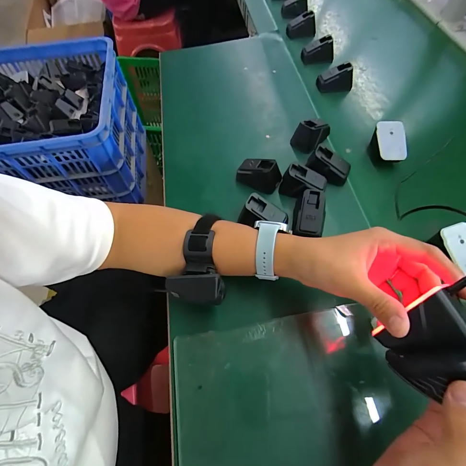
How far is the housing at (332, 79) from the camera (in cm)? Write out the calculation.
Opposite edges: (315, 80), (352, 80)
Real size ~ 7.3 cm
Size in pixels = 352 - 315 = 37 px
Focal length ~ 270 px
Distance = focal length * real size / size in pixels = 270 * 7.3 / 37 = 53.3 cm
